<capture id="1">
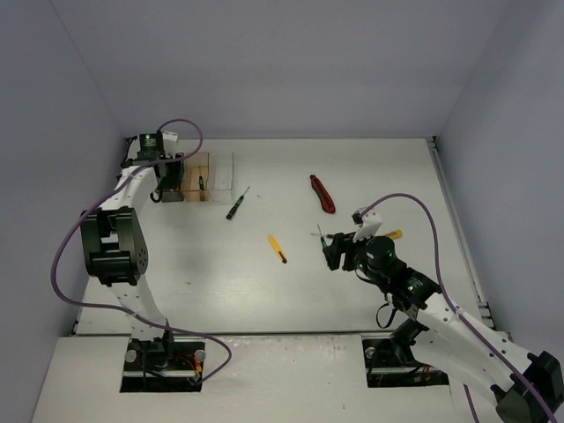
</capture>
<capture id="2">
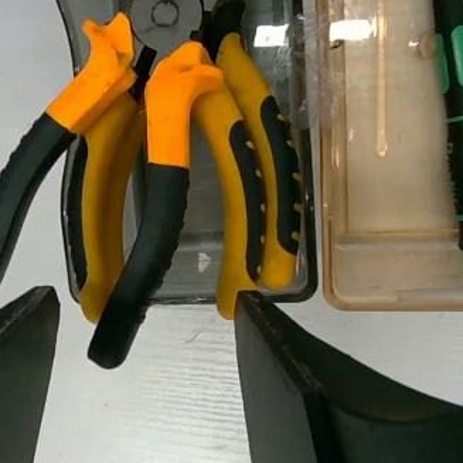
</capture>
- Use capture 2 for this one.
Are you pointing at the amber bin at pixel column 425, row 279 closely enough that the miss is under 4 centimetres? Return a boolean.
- False
